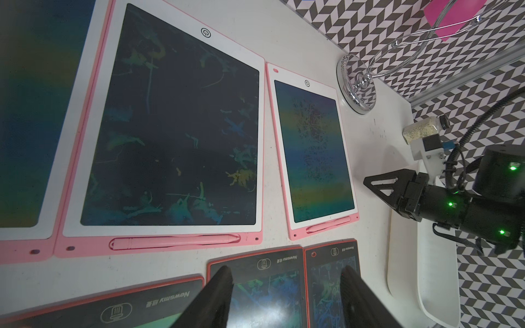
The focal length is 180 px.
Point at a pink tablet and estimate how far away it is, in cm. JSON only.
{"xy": [312, 154], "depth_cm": 35.3}
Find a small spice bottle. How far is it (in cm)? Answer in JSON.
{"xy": [427, 126], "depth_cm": 58.0}
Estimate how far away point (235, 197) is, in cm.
24.9
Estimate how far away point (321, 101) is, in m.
0.403
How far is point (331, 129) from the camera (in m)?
0.403
